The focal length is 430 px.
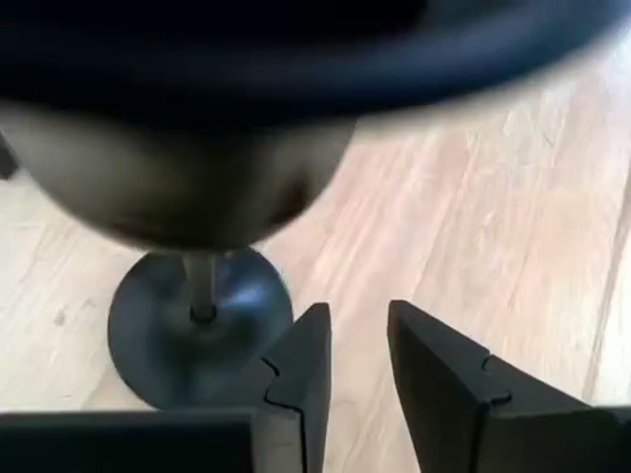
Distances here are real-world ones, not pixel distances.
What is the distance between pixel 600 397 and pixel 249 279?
0.554 feet

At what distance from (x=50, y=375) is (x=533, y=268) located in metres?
0.202

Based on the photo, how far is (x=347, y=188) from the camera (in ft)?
0.604

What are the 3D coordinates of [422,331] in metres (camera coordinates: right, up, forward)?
(0.021, -0.019, 0.084)

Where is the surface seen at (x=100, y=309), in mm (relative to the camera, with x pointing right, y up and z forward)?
(-77, -26, 151)

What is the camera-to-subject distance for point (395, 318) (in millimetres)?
97

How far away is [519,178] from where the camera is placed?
20.7cm

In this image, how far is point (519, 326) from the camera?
0.623ft

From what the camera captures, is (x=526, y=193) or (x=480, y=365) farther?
(x=526, y=193)

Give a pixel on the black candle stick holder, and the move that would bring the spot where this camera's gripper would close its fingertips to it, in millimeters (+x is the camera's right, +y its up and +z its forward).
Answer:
(197, 322), offset (-52, -10, 41)

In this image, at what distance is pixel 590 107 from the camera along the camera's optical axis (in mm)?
228

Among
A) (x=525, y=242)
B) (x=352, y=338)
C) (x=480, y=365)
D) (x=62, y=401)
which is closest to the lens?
(x=480, y=365)

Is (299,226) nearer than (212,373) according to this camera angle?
No

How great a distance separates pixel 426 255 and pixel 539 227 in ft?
0.206

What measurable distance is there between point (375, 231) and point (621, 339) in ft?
0.436

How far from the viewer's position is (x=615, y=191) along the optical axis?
8.66 inches

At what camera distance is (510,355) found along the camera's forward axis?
0.186 metres

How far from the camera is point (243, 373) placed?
0.223 ft
